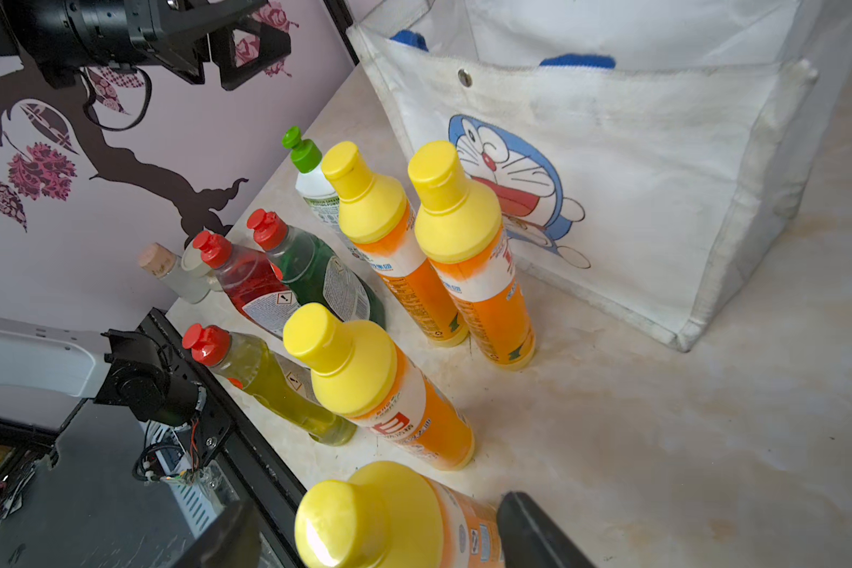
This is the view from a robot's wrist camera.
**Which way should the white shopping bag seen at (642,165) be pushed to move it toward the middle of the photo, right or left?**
Left

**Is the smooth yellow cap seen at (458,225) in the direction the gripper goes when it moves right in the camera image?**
Yes

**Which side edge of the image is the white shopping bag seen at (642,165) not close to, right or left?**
Left

